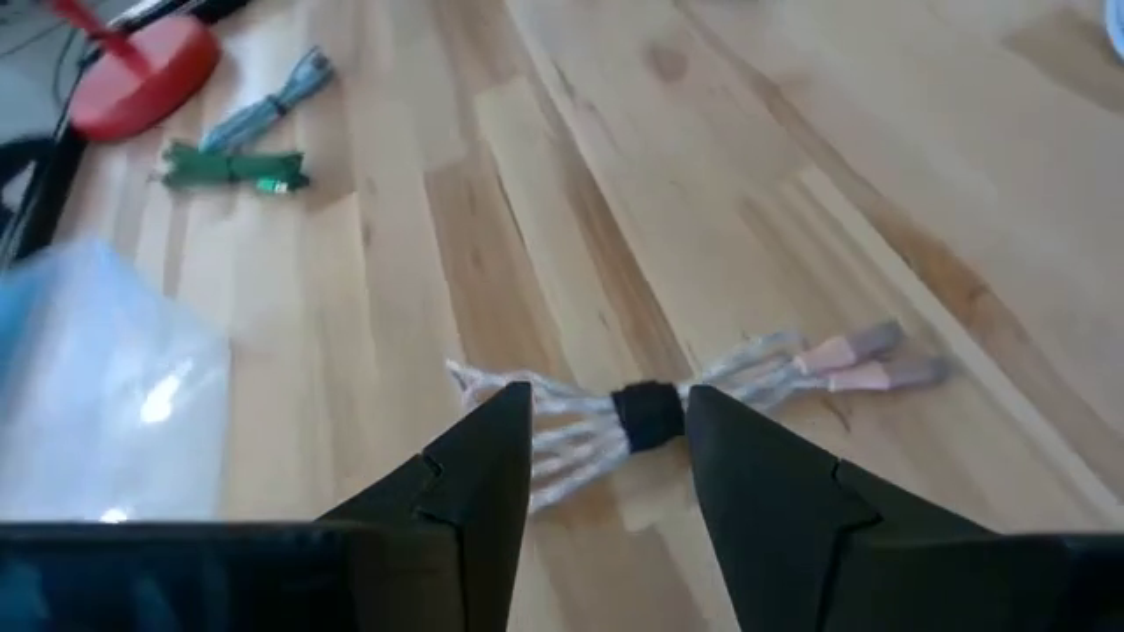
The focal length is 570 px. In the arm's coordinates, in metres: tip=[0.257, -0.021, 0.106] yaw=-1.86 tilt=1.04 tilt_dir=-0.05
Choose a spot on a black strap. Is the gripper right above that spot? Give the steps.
Black strap: at (645, 402)
Going straight down, the gripper lands at: (713, 554)
Error right in the picture ~ -0.013 m
Error up in the picture ~ 0.047 m
Picture right, in the arm's axes = (cos(yaw), sin(yaw)) = (cos(-1.86), sin(-1.86)) = (-0.285, -0.958)
Picture up, in the arm's axes = (-sin(yaw), cos(yaw)) = (0.958, -0.285)
Move = error right * picture right + error up * picture up = -0.013 * (-0.285, -0.958) + 0.047 * (0.958, -0.285) = (0.049, -0.001) m
New position = tip + move = (0.257, -0.021) + (0.049, -0.001) = (0.306, -0.022) m
Length of the move = sqrt(0.049**2 + (-0.001)**2) = 0.049 m
Lined up (within 0.02 m)? 0.049 >= 0.02, so no
